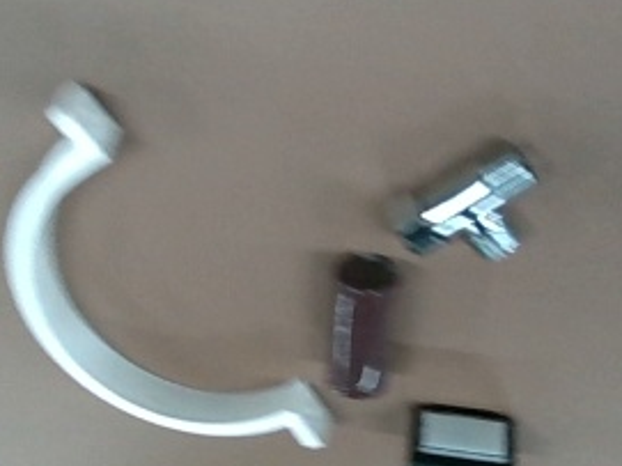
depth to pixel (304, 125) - 14.5 inches
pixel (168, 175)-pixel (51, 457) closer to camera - Pixel (168, 175)
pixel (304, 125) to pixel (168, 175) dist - 2.6 inches
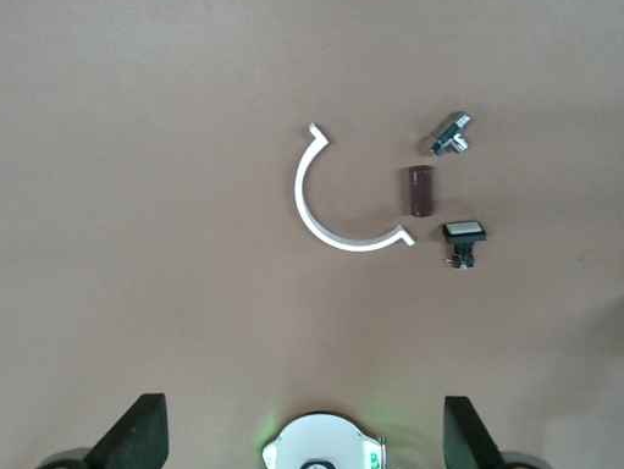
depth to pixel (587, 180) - 23.6 inches
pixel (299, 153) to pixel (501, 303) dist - 14.0 inches
